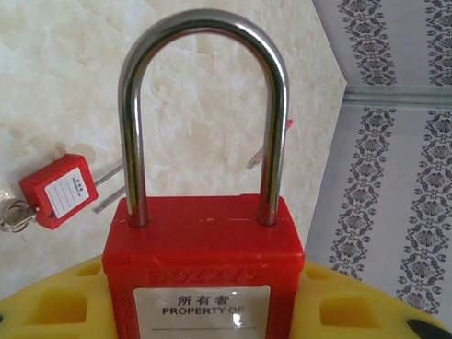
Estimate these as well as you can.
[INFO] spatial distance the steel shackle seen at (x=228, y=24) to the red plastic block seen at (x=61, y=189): 0.232 m
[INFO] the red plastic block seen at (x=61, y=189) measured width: 0.047 m
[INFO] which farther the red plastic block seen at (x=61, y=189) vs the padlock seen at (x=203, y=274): The red plastic block
